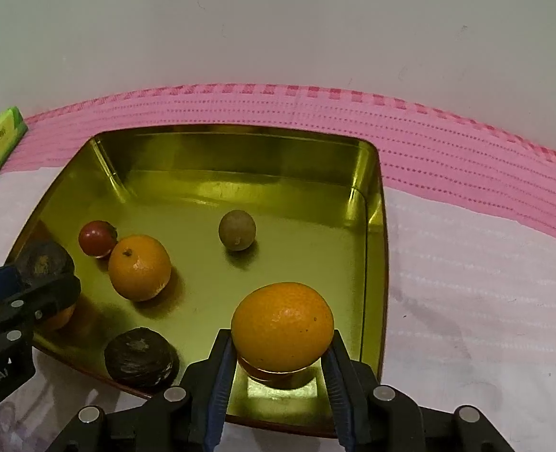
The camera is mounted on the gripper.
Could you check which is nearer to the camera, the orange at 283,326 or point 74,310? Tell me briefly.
The orange at 283,326 is closer to the camera.

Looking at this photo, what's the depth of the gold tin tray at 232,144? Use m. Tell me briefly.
About 0.215 m from the camera.

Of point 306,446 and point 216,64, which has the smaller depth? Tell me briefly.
It looks like point 306,446 is nearer.

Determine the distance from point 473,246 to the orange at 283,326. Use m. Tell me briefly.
Estimated: 0.182 m.

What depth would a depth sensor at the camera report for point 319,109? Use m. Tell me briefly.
About 0.301 m from the camera.

